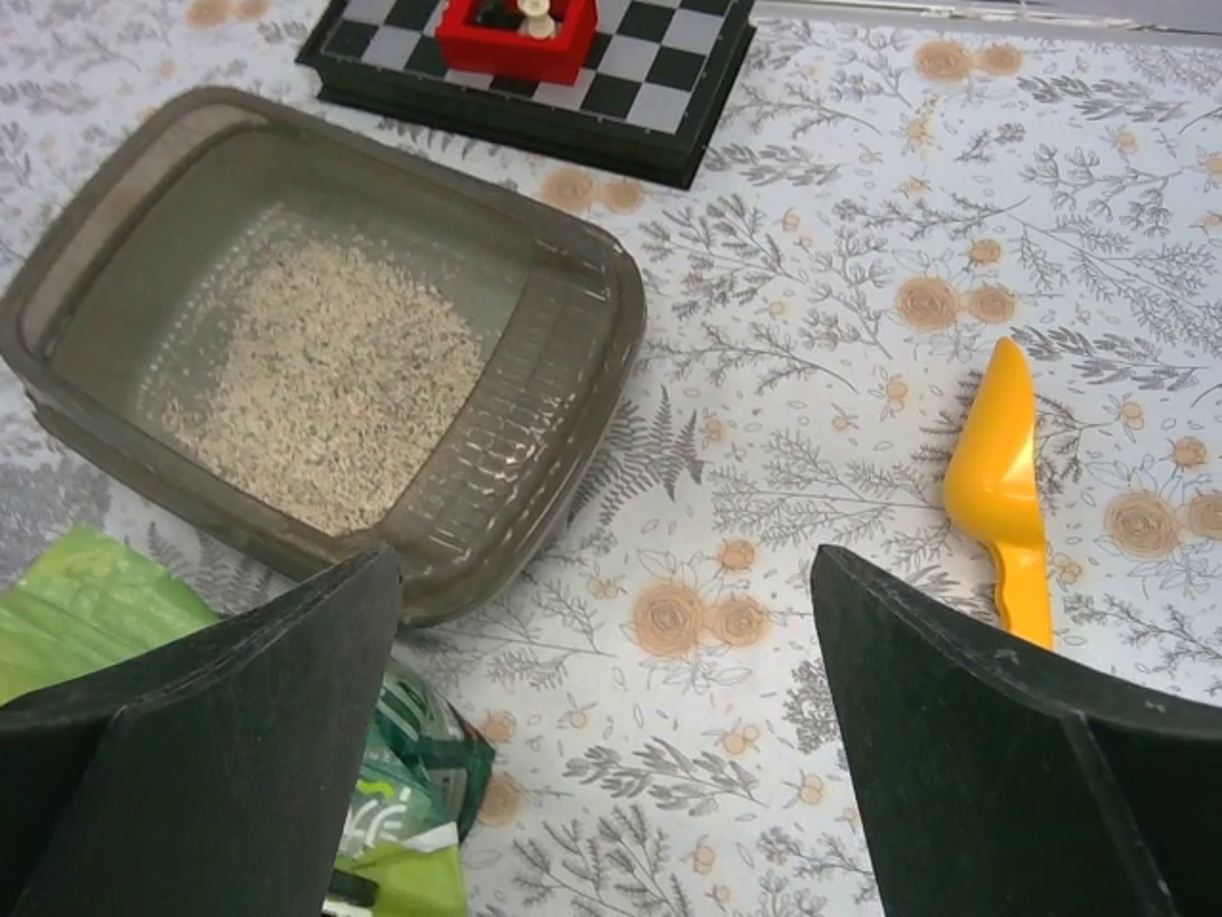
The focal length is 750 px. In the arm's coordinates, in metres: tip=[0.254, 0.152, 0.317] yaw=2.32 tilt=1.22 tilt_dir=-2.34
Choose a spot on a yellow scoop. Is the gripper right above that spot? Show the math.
Yellow scoop: at (990, 476)
Going straight down, the gripper lands at: (677, 675)
Offset right in the picture: about 0.171 m
Offset up in the picture: about 0.097 m
Picture right, in the arm's axes = (cos(yaw), sin(yaw)) = (cos(2.32), sin(2.32)) = (-0.681, 0.732)
Picture up, in the arm's axes = (-sin(yaw), cos(yaw)) = (-0.732, -0.681)
Move = offset right * picture right + offset up * picture up = 0.171 * (-0.681, 0.732) + 0.097 * (-0.732, -0.681) = (-0.187, 0.059) m
Goal = tip + move = (0.254, 0.152) + (-0.187, 0.059) = (0.067, 0.211) m
Length of the move = sqrt((-0.187)^2 + 0.059^2) = 0.196 m
Lined up (within 0.02 m)? 0.196 >= 0.02, so no
